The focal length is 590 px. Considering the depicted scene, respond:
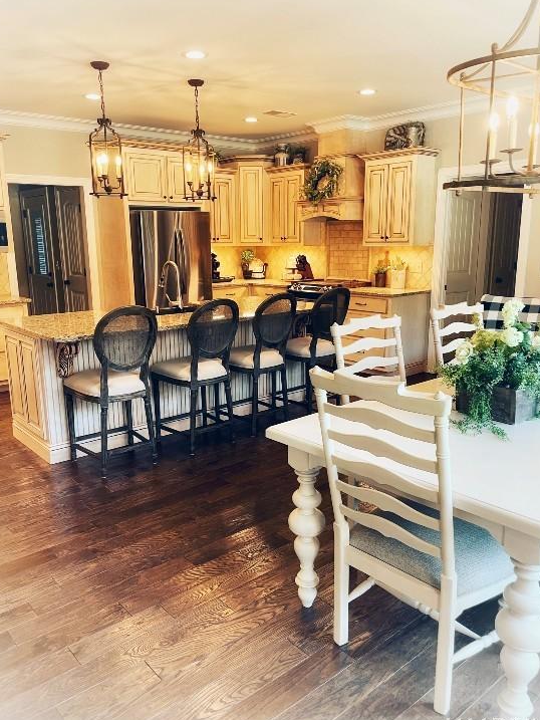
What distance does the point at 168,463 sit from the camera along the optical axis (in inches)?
155

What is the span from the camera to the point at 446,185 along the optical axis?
2.19m

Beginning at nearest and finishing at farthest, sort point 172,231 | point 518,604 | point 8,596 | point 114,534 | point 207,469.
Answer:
point 518,604 → point 8,596 → point 114,534 → point 207,469 → point 172,231

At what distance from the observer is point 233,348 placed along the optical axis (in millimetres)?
4639

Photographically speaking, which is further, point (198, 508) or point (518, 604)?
point (198, 508)

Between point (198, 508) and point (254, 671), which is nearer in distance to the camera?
point (254, 671)

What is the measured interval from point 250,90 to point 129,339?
2.74m

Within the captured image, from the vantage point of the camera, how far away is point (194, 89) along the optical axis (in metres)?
5.06

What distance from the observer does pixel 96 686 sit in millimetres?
1985

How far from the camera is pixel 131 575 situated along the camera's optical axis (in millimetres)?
2626

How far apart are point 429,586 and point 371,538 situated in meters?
0.28

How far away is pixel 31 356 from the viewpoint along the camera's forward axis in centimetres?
390

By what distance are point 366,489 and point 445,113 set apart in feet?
16.9

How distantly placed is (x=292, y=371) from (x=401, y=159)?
263 centimetres

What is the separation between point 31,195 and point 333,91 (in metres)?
4.24

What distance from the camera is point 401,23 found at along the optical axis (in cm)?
350

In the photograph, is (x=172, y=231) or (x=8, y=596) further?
(x=172, y=231)

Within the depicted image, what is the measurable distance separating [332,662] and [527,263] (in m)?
4.44

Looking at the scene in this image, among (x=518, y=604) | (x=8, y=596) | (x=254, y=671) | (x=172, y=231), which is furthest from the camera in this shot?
(x=172, y=231)

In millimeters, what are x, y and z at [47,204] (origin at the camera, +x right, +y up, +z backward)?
(-2705, 1893, -7170)

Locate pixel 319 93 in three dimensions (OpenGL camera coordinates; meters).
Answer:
(0.45, 2.39, -5.28)

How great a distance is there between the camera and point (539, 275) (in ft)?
17.6

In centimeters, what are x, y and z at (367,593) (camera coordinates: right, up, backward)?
(41, -99, -248)
